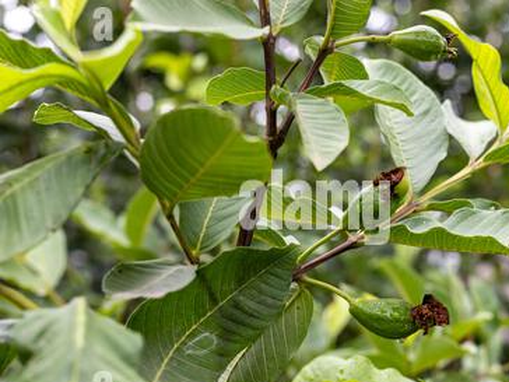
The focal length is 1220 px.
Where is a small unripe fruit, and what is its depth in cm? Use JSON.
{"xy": [399, 316], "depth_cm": 52.5}
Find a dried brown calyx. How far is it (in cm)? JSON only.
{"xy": [431, 314], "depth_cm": 52.8}
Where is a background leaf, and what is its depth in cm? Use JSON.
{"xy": [348, 377], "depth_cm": 60.5}
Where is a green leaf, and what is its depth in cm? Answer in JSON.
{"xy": [487, 235], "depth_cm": 50.8}
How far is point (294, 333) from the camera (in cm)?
56.0
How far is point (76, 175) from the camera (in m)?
0.468
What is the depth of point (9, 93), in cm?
46.7
